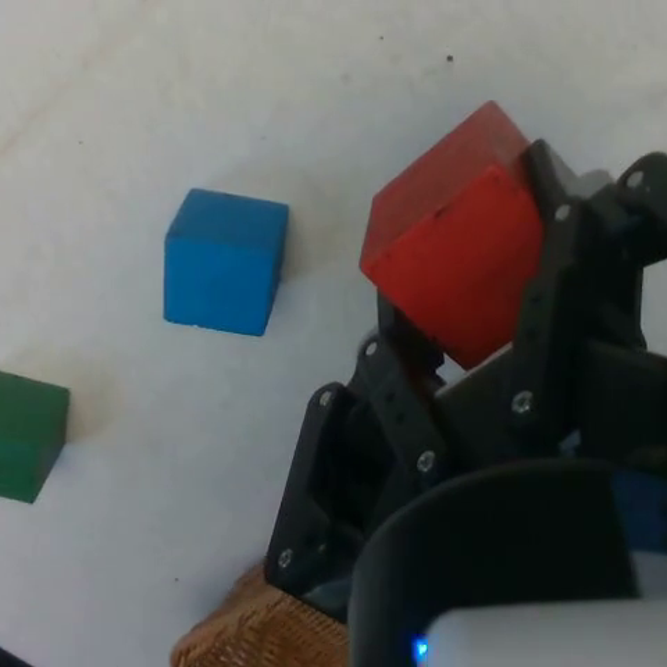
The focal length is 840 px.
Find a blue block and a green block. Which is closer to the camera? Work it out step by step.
Blue block: at (224, 253), depth ≈ 38.7 cm
Green block: at (7, 427), depth ≈ 47.2 cm
Comparison: 38.7 < 47.2
Closer: blue block
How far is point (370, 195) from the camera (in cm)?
41.7
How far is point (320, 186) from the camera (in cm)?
41.6
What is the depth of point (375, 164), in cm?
40.7
